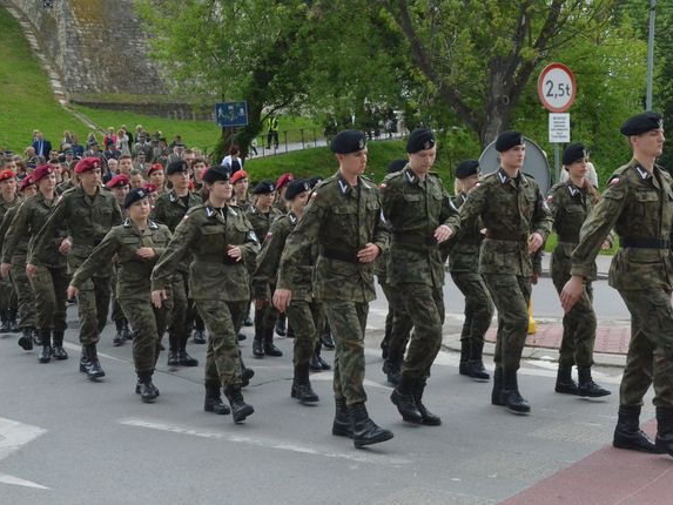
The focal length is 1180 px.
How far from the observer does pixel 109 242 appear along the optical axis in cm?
1062

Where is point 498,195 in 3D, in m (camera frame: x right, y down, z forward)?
(1.29, -0.45, 9.41)

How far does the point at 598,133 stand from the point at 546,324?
20855 millimetres

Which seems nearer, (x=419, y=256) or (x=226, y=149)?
(x=419, y=256)

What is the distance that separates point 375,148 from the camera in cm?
4227

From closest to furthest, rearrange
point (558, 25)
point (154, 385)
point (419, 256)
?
point (419, 256)
point (154, 385)
point (558, 25)

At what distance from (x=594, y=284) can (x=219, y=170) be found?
9.69 metres

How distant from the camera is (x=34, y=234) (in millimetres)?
12607

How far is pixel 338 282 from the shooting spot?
8.36m

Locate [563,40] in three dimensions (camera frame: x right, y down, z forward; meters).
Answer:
(5.31, -4.96, 27.59)

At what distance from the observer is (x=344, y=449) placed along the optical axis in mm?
8102

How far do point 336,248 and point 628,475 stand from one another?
2606 millimetres

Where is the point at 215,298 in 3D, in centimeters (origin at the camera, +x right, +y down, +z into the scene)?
(-95, 36, 928)

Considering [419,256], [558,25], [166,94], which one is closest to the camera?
[419,256]

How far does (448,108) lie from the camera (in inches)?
1280

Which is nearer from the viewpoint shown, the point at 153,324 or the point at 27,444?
the point at 27,444

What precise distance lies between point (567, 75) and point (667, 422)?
7141mm

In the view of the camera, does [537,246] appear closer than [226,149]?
Yes

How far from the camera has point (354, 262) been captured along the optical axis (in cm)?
844

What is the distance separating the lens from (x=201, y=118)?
177 ft

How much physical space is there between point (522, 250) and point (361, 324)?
168 centimetres

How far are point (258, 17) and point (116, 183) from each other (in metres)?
22.8

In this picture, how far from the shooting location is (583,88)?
32630 millimetres
